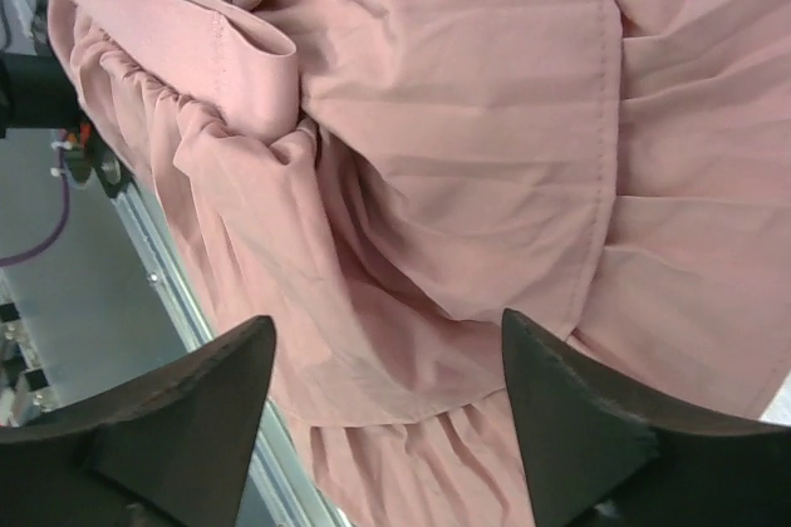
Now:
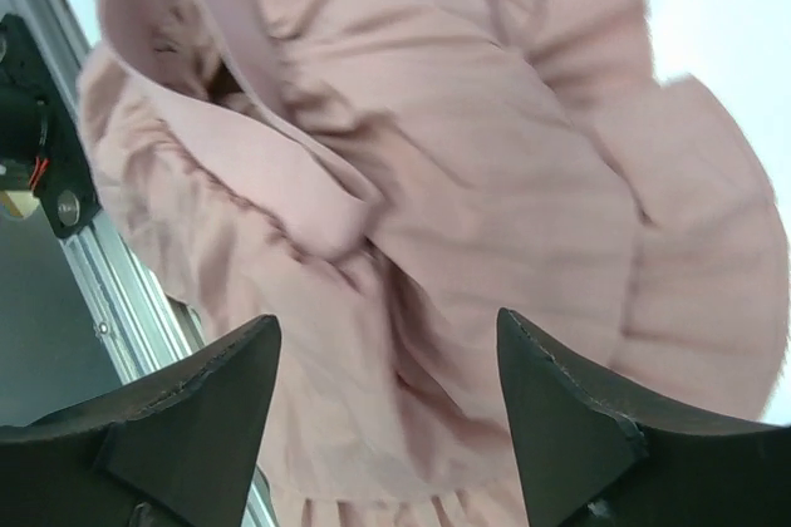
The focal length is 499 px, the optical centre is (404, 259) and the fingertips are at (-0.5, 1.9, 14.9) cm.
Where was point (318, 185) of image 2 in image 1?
[241, 55]
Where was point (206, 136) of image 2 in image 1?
[130, 26]
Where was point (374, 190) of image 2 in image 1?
[291, 43]
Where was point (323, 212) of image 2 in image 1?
[251, 87]
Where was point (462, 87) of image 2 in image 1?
out of view
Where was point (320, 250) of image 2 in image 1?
[254, 129]
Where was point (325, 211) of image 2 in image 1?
[253, 85]
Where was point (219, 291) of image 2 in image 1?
[187, 210]
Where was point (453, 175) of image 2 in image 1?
[375, 9]
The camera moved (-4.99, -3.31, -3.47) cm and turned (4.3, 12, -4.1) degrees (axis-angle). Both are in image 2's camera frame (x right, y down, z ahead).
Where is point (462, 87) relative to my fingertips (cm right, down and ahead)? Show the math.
Match in image 1: out of view, so can't triangulate
Depth: about 19.8 cm
Right of the camera = (x - centre x) * depth / focal length = (462 - 404) * 19.8 / 499 = 2.3 cm
Down from the camera = (y - centre y) * depth / focal length = (87 - 259) * 19.8 / 499 = -6.8 cm
From the fingertips = (right, down, depth) - fingertips = (2.3, -6.8, 19.8) - (-0.5, 1.9, 14.9) = (2.8, -8.7, 4.9) cm
Would closing now pinch that exact spot? no
